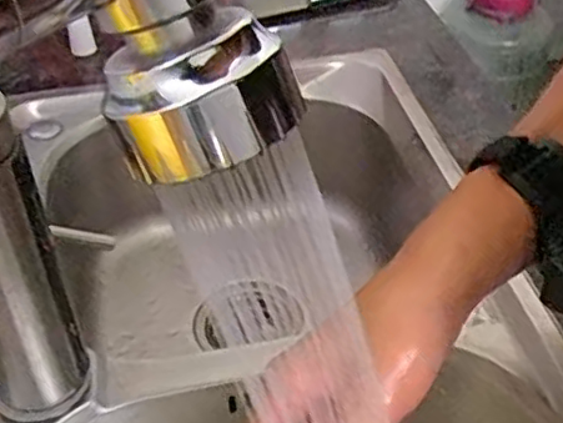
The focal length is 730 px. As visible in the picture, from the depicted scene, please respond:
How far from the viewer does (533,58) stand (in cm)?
191.1

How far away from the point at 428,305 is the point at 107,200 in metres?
0.553

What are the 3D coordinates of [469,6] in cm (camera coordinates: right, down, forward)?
(50.3, -54.6, 195.6)

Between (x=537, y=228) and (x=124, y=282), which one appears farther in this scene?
(x=124, y=282)

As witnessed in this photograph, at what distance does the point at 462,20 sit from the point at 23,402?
1749mm

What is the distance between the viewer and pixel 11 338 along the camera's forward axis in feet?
1.341

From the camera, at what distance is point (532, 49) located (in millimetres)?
1905

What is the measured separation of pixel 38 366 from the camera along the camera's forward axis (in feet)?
1.395

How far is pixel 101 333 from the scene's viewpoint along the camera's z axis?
711 mm

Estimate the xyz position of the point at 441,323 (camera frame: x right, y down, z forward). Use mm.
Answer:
(78, 55, 358)

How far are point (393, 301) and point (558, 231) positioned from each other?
0.322 ft

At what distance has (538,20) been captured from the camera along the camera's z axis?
1914 millimetres

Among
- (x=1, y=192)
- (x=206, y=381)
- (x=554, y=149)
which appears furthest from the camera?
(x=206, y=381)

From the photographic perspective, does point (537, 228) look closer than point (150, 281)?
Yes

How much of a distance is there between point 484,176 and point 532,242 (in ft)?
0.138

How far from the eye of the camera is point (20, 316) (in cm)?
39.7

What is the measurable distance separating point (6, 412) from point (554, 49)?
1783mm

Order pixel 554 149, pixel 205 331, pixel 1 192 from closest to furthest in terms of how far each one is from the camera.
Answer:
pixel 1 192
pixel 554 149
pixel 205 331

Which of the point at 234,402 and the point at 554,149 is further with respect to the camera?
the point at 234,402

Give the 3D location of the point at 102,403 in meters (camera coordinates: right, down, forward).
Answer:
(-0.116, 0.125, 0.477)

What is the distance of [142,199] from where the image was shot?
833mm

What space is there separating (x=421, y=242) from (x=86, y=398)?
24.4cm

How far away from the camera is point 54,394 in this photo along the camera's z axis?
44.5 centimetres
